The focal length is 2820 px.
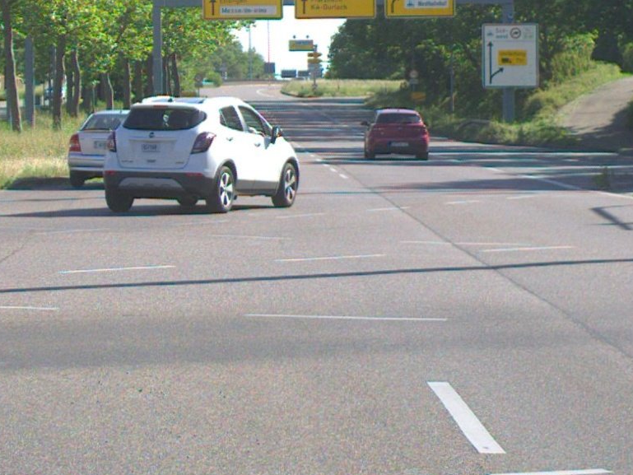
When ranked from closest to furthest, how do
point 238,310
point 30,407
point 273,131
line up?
point 30,407 < point 238,310 < point 273,131

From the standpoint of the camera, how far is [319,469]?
39.7 ft

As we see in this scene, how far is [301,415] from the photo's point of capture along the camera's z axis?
14178mm

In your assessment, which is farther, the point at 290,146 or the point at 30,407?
the point at 290,146

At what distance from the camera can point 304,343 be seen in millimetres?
18164

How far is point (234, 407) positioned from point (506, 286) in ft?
30.9

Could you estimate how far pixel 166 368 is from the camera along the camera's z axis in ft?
54.1

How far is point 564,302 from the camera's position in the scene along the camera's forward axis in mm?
21658

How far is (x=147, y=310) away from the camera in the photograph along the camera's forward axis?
67.6ft

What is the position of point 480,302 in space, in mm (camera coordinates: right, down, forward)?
(1254, 496, 21717)

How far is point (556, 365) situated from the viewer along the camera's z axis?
55.2 feet

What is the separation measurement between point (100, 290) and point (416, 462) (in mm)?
10759

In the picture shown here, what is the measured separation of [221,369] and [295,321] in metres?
3.52

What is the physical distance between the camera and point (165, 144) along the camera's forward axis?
39.0m

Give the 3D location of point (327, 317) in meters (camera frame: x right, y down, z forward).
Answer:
(0.07, 0.57, 20.25)

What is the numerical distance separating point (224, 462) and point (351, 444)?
83 cm

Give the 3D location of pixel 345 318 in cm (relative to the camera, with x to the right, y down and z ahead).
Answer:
(20, 57, 2024)

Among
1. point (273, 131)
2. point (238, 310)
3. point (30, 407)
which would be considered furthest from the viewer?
point (273, 131)

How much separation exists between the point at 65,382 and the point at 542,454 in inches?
148

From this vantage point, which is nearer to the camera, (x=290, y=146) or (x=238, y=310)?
(x=238, y=310)

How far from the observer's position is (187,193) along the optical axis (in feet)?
129

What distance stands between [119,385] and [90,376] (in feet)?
1.74
